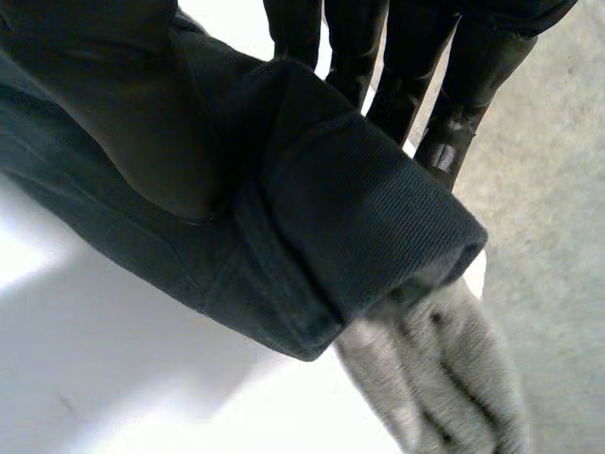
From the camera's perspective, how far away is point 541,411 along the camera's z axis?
29.86 inches

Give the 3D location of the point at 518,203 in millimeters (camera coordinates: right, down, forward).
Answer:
(379, -35, 639)

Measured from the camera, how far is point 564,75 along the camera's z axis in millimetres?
547

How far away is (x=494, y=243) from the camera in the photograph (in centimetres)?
68.1

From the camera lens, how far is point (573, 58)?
21.10 inches

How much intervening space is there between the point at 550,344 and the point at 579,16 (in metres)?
0.56

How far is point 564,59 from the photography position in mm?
540

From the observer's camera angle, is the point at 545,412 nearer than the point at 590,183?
No

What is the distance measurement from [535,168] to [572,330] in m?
0.31

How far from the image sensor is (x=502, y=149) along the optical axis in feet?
2.04

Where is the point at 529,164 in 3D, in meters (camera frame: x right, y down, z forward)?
(0.380, -0.099, 0.609)

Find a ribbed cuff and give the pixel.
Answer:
[378, 218]

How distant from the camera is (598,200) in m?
0.58

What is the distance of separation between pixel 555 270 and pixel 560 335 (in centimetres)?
13.5

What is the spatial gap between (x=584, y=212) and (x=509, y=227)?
11.0cm

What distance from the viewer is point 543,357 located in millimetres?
715
